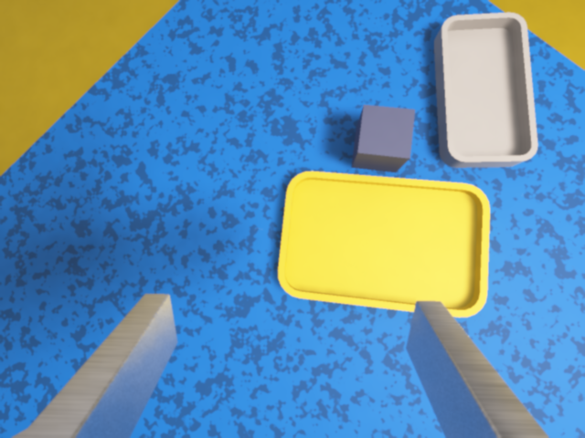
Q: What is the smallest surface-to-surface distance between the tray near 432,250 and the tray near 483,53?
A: 17 mm
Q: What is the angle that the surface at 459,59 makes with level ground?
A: 0°
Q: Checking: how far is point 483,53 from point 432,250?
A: 185 mm
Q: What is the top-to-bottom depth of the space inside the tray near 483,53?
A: 12 mm
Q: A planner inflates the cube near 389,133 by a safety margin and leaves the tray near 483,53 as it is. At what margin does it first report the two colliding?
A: 33 mm
